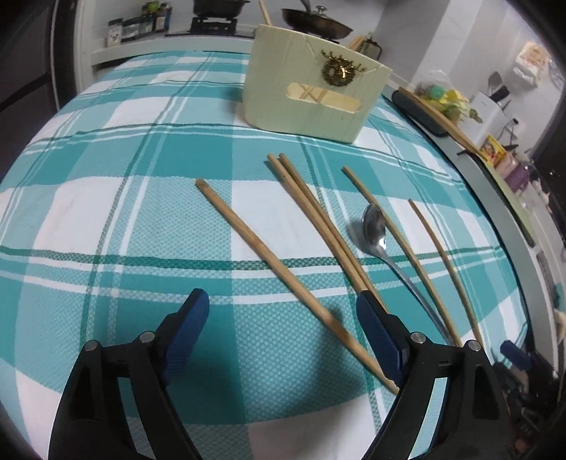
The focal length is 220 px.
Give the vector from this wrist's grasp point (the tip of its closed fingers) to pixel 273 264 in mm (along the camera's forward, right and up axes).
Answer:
(6, -5, 16)

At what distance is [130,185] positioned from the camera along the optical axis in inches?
5.64

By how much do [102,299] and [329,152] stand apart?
25.6 cm

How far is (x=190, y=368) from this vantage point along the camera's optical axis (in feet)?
0.297

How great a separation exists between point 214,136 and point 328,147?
0.132 m

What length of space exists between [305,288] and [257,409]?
78mm

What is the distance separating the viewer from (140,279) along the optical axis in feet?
0.358

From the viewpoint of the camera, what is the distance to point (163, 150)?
6.87 inches

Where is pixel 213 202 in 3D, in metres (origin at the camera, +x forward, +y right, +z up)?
(0.155, -0.050, 0.023)

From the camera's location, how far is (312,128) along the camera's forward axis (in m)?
0.239

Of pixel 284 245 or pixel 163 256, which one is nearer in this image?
pixel 163 256

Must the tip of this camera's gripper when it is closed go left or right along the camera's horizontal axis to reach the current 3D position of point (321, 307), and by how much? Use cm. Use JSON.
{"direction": "right", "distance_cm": 2.5}

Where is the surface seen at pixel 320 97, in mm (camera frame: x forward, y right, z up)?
(205, 44, 151)

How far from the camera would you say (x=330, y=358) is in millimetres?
111

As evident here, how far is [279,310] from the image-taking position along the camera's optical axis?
12.3 centimetres

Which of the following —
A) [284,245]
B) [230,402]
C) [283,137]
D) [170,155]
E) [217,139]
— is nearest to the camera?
[230,402]

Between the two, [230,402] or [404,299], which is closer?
[230,402]

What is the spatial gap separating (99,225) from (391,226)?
0.808ft

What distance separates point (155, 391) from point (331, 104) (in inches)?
10.86

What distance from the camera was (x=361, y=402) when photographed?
9.7cm

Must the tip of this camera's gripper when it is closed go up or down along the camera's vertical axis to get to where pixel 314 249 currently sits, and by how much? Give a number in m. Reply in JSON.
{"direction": "up", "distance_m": 0.024}

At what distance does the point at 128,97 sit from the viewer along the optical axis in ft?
0.743

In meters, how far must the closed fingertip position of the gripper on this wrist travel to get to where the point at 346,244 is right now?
0.062

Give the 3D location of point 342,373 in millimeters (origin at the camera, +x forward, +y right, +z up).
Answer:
(107, 36, -82)

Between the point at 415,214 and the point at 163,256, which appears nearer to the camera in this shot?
the point at 163,256

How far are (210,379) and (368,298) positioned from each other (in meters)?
0.092

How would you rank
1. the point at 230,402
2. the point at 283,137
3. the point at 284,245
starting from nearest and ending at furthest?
the point at 230,402 → the point at 284,245 → the point at 283,137
